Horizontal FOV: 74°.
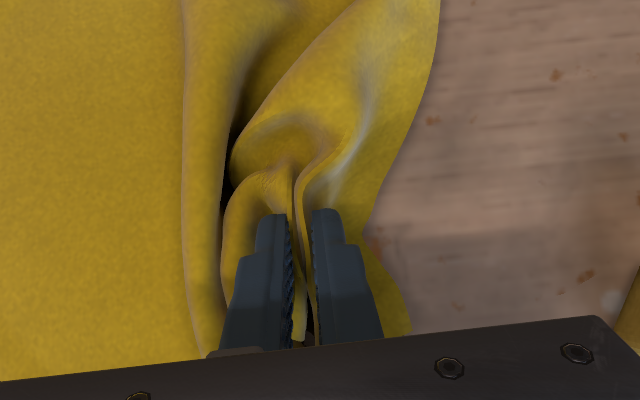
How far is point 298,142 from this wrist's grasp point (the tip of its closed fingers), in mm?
38

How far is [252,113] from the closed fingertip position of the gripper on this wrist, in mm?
61

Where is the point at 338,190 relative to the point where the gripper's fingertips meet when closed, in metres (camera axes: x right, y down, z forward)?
(0.015, -0.017, 0.012)

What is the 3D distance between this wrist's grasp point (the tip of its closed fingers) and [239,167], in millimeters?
38

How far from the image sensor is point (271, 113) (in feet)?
0.517

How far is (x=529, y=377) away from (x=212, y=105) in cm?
13.0

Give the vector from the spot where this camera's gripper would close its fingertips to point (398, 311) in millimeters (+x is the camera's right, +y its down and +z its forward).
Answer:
(39, 33, 10)

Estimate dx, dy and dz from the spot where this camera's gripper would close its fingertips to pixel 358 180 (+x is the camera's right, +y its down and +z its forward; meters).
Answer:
(0.024, -0.022, 0.017)

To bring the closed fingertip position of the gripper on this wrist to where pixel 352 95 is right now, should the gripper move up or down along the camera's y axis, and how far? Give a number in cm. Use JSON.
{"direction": "up", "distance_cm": 5.1}

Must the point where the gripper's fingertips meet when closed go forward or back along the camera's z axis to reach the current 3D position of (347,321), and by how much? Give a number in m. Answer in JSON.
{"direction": "back", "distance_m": 0.065}

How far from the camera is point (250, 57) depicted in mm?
175

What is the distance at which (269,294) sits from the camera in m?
0.112

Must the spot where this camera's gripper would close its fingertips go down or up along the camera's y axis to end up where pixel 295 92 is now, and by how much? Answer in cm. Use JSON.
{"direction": "up", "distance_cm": 5.2}

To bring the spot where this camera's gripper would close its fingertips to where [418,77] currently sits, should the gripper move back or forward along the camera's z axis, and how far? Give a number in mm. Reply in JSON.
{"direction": "forward", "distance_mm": 23}

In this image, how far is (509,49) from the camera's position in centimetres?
19.5

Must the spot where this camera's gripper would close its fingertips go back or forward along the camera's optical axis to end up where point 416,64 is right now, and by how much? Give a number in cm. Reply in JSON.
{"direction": "forward", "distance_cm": 2.2}

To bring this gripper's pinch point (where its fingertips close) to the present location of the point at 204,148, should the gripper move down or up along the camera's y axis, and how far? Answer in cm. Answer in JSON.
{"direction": "up", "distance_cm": 3.2}

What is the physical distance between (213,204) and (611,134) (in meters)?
0.176

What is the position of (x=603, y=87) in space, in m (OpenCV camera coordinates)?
(0.130, -0.051, 0.192)

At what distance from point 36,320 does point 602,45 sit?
10.96 inches
